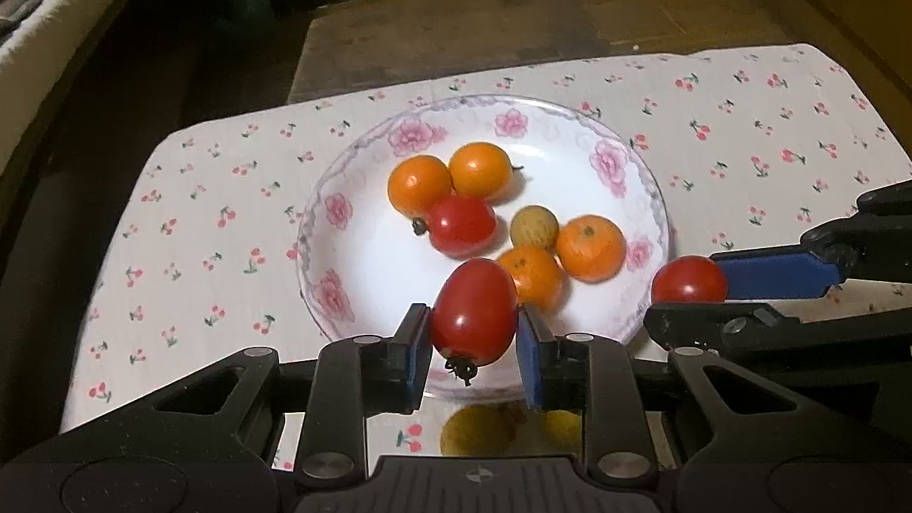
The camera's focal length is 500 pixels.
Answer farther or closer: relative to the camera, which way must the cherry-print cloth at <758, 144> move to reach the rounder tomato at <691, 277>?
closer
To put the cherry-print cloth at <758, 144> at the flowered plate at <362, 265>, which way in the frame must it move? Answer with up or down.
down
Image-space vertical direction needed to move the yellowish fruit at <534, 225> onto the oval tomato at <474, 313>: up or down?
down
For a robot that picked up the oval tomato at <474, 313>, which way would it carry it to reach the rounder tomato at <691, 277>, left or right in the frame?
right
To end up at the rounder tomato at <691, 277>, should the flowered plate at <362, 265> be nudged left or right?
right
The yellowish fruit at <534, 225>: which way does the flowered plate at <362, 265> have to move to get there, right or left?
right
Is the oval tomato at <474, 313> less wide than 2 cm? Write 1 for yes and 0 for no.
0
